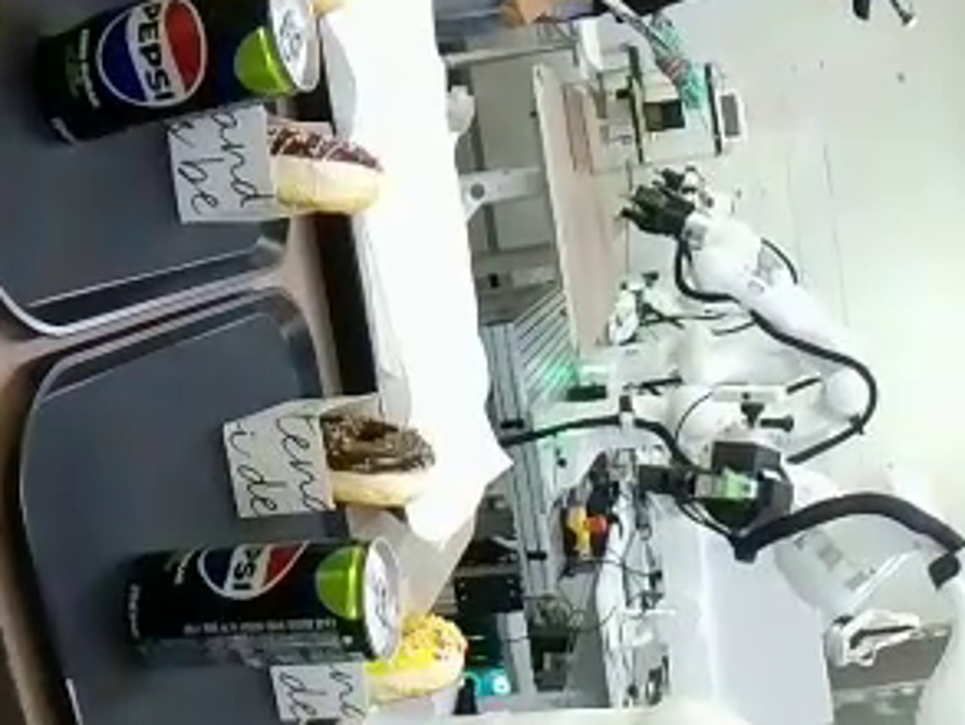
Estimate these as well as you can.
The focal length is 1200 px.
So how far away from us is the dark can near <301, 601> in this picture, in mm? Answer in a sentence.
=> The camera is separated from the dark can near <301, 601> by 460 millimeters.
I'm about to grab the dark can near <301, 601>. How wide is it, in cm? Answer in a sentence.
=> The span of the dark can near <301, 601> from edge to edge is 4.8 centimeters.
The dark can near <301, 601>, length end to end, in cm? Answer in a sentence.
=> A ruler laid along the dark can near <301, 601> would read about 11.6 centimeters.
